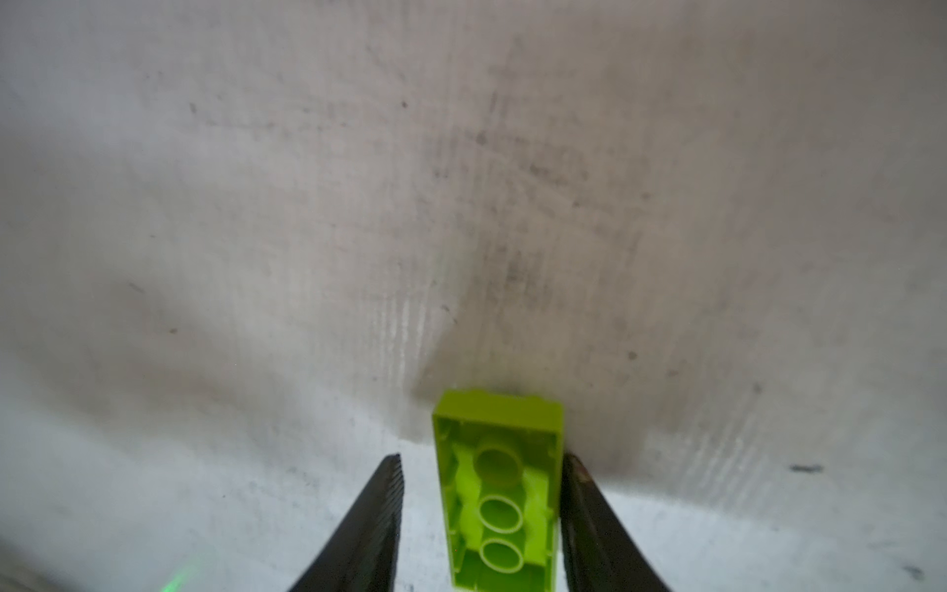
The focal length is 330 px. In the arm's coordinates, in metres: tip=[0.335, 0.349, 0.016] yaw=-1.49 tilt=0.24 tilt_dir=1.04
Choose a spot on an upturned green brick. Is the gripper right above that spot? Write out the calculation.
Upturned green brick: at (499, 513)
Where the gripper would land: (483, 478)
Error right in the image ≈ 0.006 m
Error up in the image ≈ -0.005 m
Image right, in the arm's axes = (cos(yaw), sin(yaw)) = (cos(-1.49), sin(-1.49)) = (0.081, -0.997)
Image up, in the arm's axes = (-sin(yaw), cos(yaw)) = (0.997, 0.081)
Move = error right × image right + error up × image up = 0.006 × (0.081, -0.997) + (-0.005) × (0.997, 0.081) = (-0.004, -0.006) m
Target = tip + move = (0.335, 0.349) + (-0.004, -0.006) = (0.331, 0.343) m
Distance to move = √((-0.004)² + (-0.006)²) = 0.007 m
Lined up (within 0.02 m)? 0.007 < 0.02, so yes
